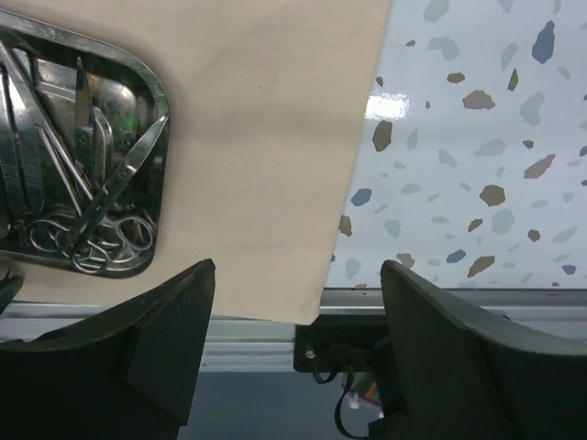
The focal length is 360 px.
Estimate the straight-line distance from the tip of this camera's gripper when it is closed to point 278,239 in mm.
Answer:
120

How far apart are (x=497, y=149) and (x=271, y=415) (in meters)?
0.348

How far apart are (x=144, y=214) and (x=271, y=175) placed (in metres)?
0.091

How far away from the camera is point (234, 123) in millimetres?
219

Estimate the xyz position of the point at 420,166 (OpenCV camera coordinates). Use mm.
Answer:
(81, -40, 244)

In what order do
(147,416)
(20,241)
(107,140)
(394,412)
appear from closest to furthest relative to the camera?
1. (147,416)
2. (107,140)
3. (20,241)
4. (394,412)

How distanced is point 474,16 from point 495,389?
20.4 centimetres

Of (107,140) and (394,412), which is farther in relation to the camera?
(394,412)

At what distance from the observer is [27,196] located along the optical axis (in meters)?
0.234

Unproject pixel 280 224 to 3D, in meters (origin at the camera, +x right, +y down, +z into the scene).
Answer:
(-0.015, -0.001, 0.261)

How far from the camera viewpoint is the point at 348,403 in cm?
39.2

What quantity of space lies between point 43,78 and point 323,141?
16.2 centimetres

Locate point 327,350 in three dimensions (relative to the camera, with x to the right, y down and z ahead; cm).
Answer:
(2.5, 11.5, 33.2)

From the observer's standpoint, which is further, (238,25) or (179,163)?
(179,163)

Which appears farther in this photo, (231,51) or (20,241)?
(20,241)

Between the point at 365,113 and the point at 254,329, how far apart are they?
207 mm

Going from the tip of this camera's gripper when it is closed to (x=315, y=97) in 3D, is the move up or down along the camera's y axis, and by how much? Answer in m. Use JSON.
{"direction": "up", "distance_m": 0.094}

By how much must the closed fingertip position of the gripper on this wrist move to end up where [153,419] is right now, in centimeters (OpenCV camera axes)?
(-3.5, 3.0, -6.2)

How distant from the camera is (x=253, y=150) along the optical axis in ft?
0.752

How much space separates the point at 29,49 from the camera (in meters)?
0.189

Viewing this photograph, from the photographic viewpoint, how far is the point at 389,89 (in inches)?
8.43

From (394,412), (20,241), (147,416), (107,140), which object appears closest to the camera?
(147,416)

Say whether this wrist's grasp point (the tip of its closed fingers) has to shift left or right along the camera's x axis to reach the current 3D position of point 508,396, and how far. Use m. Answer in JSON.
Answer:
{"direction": "right", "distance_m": 0.036}

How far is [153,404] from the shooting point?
0.088m

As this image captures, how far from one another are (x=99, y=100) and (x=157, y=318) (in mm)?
170

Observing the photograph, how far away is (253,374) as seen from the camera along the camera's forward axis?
0.356m

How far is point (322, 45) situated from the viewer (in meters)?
0.198
